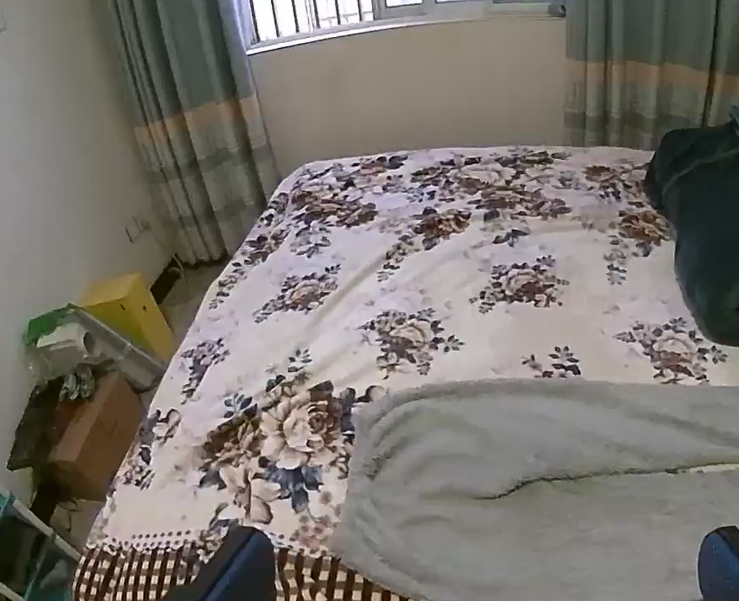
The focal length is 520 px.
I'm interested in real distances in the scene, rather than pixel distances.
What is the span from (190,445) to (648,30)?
1.992 metres

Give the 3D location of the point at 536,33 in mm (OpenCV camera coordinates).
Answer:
(581, -1067, 1745)

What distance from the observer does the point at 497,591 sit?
24.78 inches

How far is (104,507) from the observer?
91.9 centimetres

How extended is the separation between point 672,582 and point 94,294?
2.127 meters

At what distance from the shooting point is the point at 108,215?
2.120 metres

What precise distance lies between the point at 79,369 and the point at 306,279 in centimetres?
93.7

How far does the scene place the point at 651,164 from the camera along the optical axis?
1335 millimetres

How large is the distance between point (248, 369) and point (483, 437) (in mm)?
556

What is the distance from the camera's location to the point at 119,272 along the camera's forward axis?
2197mm

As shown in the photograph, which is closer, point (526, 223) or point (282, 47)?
point (526, 223)

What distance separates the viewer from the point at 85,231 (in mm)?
1981

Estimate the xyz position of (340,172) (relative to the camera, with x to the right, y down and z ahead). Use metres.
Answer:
(-0.120, -0.476, 1.879)

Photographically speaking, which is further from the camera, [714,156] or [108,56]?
[108,56]

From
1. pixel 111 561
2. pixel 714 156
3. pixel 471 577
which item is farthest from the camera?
pixel 714 156

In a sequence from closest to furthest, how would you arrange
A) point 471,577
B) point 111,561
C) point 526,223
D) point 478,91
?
point 471,577 < point 111,561 < point 526,223 < point 478,91

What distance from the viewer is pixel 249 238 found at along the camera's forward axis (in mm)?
1675

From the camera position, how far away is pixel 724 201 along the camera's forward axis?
3.204 ft

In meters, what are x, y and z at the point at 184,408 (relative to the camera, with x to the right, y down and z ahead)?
(-0.424, 0.225, 1.092)

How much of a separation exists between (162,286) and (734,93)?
2743 mm

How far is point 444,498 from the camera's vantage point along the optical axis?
2.510 ft

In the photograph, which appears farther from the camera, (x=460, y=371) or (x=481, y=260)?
(x=481, y=260)

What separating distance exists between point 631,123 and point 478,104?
2.047 ft
